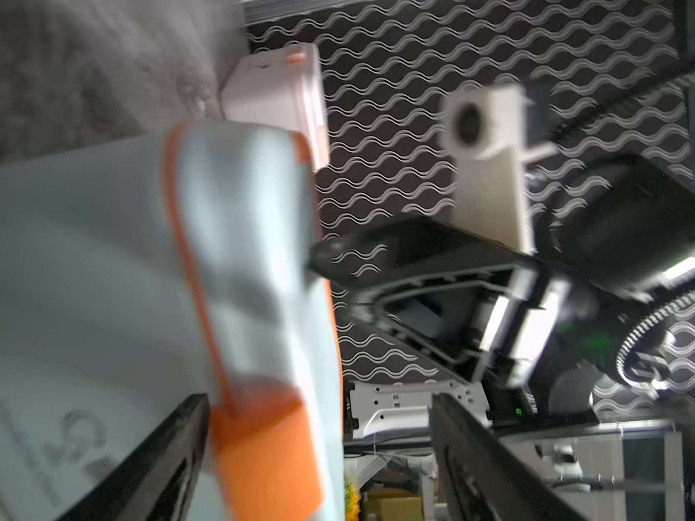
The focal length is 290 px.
What's the camera-distance offset of pixel [55, 43] beyond pixel [127, 408]? Report lengths in inches.
Close to 2.2 inches.
What's the camera-distance offset of pixel [440, 84] beyond pixel [127, 28]? Report lengths in inches.
Close to 17.8 inches.
What's the camera-distance offset of pixel [104, 417] beyond pixel [198, 446]? Report lengths in inches.
Close to 0.8 inches.
Pixel [104, 417] is how far from pixel [440, 84]? Report lengths in inches.
The distance is about 31.0 inches.
How far is pixel [206, 490] from where the picture was taken? Report lengths in inches.
Somewhere near 4.2 inches.
